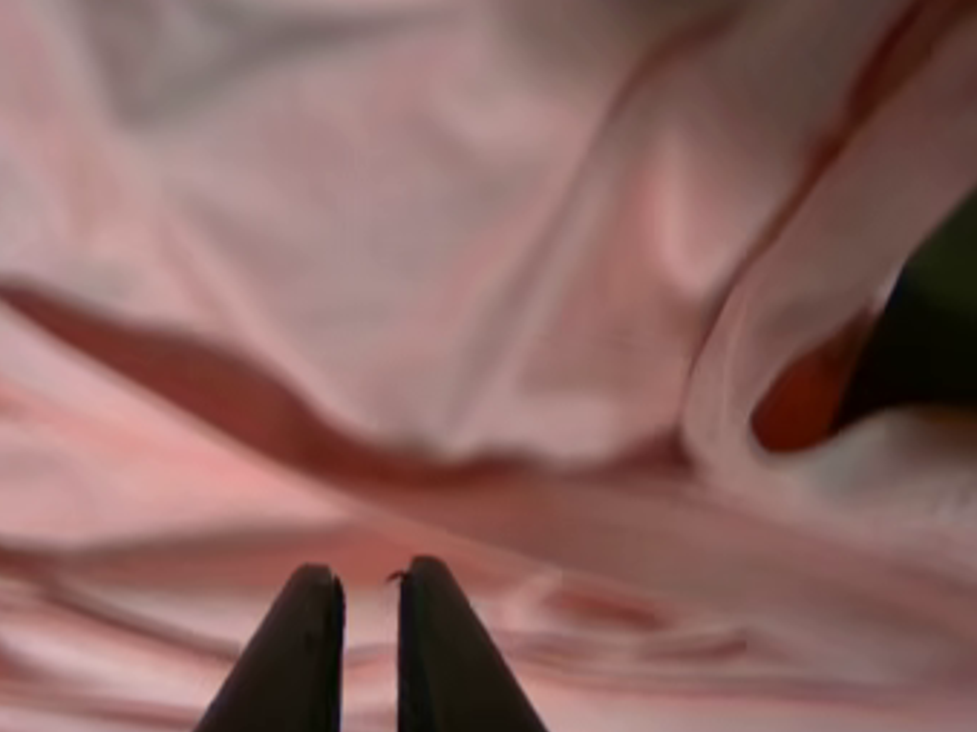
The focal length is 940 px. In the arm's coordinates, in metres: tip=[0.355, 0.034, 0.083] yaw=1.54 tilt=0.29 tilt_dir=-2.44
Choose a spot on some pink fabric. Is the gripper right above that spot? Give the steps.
Pink fabric: at (183, 183)
Where the gripper would land: (462, 376)
Offset right in the image ~ -0.057 m
Offset up in the image ~ 0.036 m
Image right, in the arm's axes = (cos(yaw), sin(yaw)) = (cos(1.54), sin(1.54)) = (0.031, 1.000)
Image up, in the arm's axes = (-sin(yaw), cos(yaw)) = (-1.000, 0.031)
Move = offset right * image right + offset up * image up = -0.057 * (0.031, 1.000) + 0.036 * (-1.000, 0.031) = (-0.038, -0.056) m
New position = tip + move = (0.355, 0.034) + (-0.038, -0.056) = (0.317, -0.022) m
Distance to move = sqrt((-0.038)**2 + (-0.056)**2) = 0.068 m
Lined up (within 0.02 m)? 0.068 >= 0.02, so no
